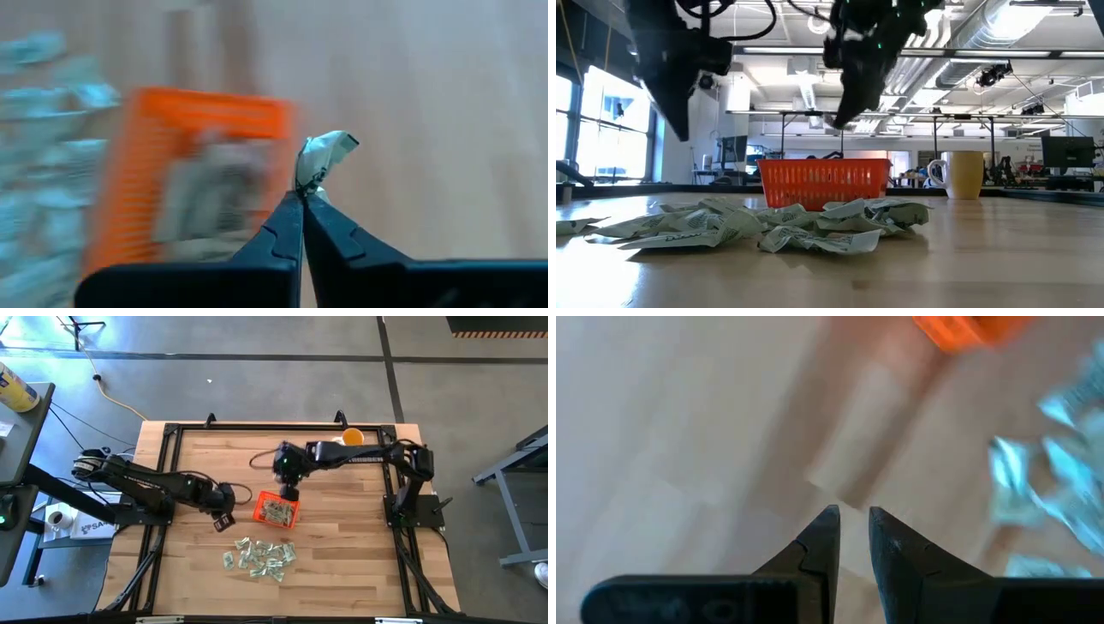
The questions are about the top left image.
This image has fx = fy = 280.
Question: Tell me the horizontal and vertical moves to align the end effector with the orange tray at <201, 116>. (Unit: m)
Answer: left 0.069 m, up 0.008 m

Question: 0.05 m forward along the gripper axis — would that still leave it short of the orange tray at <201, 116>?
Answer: yes

